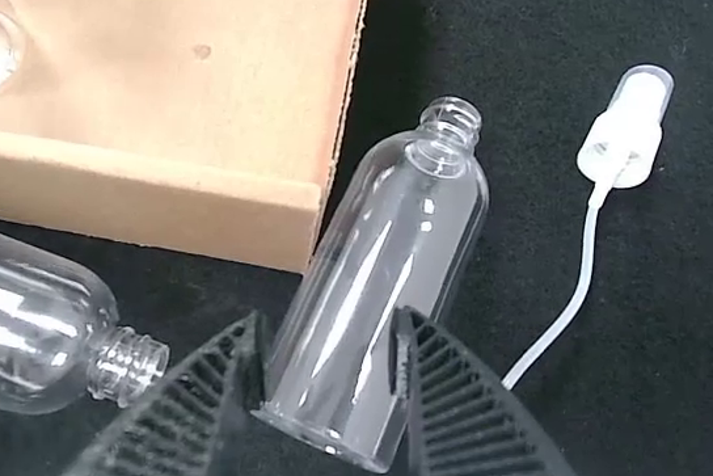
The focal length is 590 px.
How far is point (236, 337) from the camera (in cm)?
12.4
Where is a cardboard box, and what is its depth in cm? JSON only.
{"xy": [169, 118], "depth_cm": 20.5}
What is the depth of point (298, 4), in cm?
22.5
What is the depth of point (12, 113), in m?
0.203
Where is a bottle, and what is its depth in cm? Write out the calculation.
Pixel: (393, 249)
Edges: (316, 446), (448, 97)
Apparent size = √((448 - 316)² + (446 - 97)²) = 373 px
True size ≈ 11.0 cm
Depth = focal length × true size / apparent size = 590 × 11.0 / 373 = 17.4 cm
